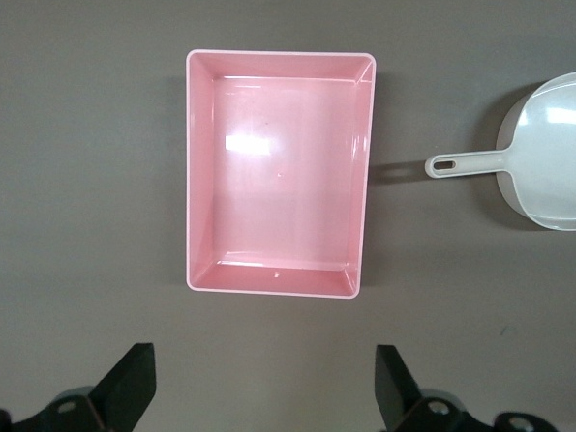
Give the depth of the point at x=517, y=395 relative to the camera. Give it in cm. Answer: 62.3 centimetres
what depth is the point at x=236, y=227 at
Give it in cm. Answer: 60.8 centimetres
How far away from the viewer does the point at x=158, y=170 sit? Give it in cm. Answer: 60.0 centimetres
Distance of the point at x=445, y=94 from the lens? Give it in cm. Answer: 56.8 centimetres
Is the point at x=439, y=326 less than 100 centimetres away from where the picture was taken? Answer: yes
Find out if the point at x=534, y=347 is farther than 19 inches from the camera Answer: yes
